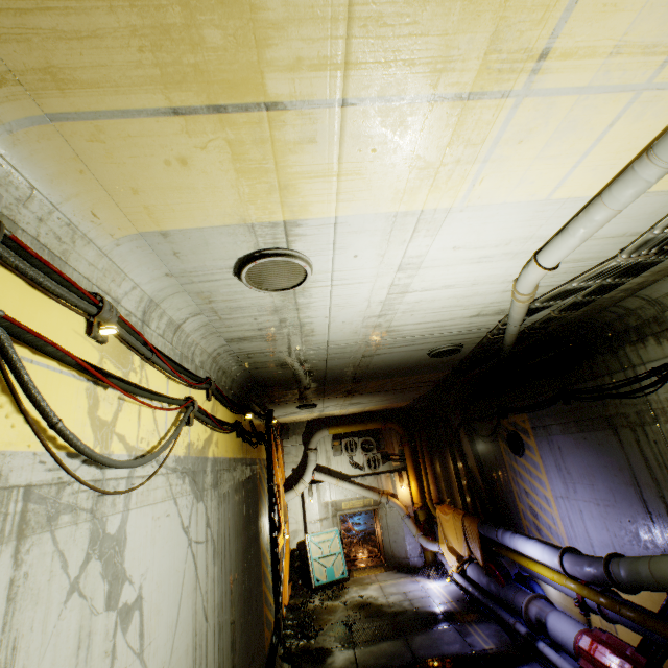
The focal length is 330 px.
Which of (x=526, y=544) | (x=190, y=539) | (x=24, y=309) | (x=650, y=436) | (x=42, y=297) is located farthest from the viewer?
(x=526, y=544)

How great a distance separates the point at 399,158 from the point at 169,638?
5.14 meters

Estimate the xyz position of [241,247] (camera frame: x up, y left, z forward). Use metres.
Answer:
(0.86, 0.92, 3.32)

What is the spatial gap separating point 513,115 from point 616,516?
906 centimetres

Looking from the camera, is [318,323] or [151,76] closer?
[151,76]

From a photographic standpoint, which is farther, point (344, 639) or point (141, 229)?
point (344, 639)

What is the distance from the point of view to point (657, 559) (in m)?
5.44

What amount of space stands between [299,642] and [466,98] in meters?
13.5

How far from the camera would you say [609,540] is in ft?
25.2

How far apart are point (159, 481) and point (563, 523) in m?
10.4

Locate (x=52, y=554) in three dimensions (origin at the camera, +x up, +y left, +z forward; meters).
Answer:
(-1.42, 1.80, 2.14)

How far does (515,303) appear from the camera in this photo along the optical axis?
5.14 meters

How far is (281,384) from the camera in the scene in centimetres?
916

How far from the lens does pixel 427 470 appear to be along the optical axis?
16344 millimetres

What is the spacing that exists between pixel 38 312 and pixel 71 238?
2.23 feet

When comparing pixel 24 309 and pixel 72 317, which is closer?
pixel 24 309

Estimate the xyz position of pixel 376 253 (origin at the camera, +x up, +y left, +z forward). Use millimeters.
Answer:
(902, -471, 3725)

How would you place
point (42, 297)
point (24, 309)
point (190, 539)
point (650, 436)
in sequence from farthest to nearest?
point (650, 436)
point (190, 539)
point (42, 297)
point (24, 309)

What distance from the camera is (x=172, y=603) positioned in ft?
12.0

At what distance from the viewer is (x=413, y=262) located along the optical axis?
4020mm

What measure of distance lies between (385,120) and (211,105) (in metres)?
1.11

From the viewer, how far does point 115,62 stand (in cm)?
174

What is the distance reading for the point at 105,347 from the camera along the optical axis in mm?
2949
